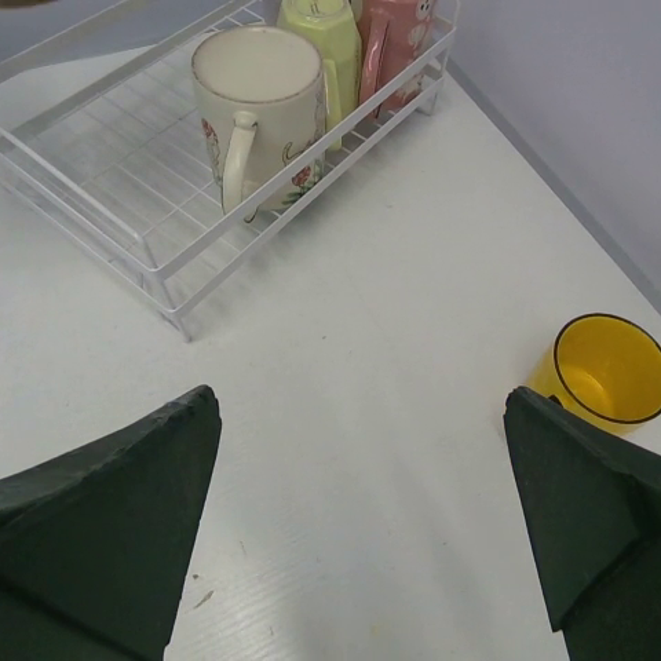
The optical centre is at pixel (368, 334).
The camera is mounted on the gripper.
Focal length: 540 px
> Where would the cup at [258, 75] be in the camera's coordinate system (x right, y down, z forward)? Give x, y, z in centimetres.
(-8.4, -19.7, 40.4)
